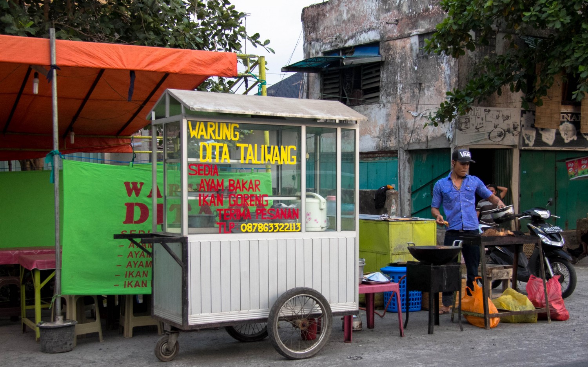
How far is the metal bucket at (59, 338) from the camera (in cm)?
527.7
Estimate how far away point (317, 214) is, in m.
5.45
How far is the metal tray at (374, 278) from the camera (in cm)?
592.2
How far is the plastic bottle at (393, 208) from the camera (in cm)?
1000.8
